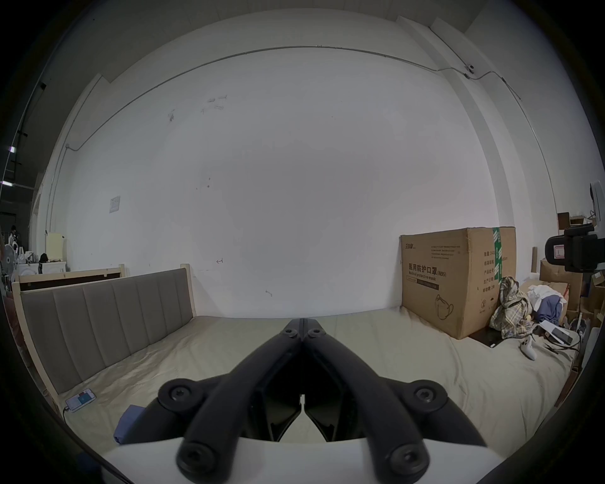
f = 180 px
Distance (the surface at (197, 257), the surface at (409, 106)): 87.6in
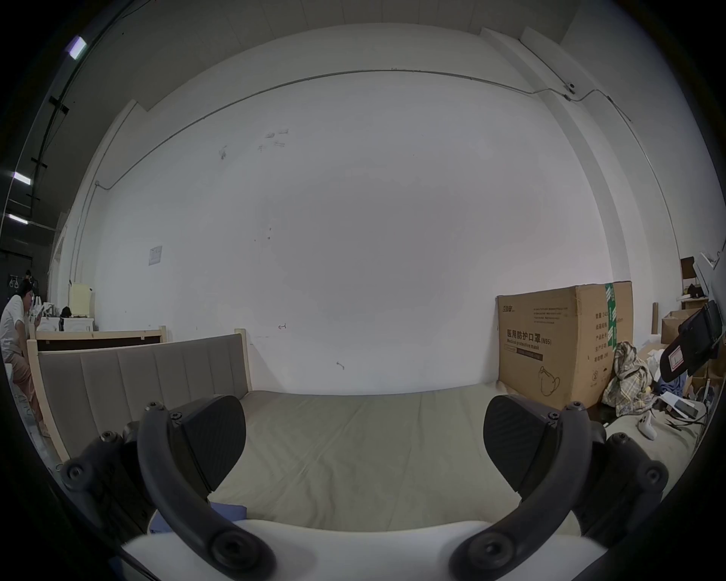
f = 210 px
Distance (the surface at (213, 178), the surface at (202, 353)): 56.9in
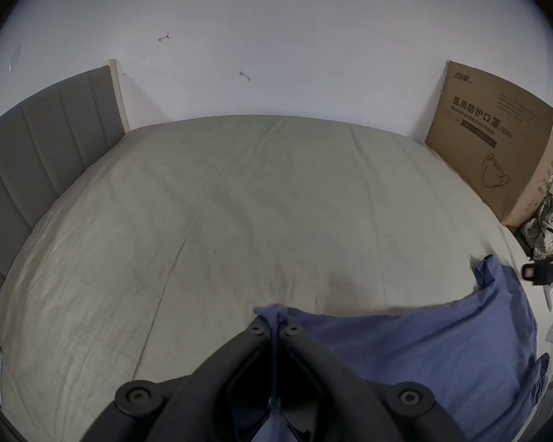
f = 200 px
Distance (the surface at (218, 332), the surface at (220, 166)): 13.0in
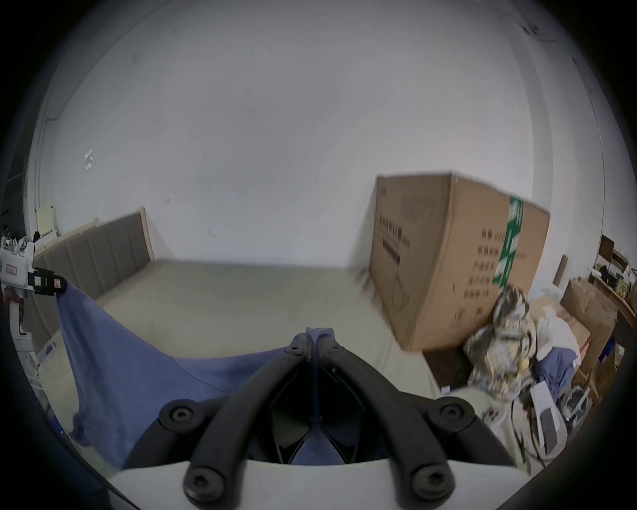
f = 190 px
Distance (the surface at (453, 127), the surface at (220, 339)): 57.7in
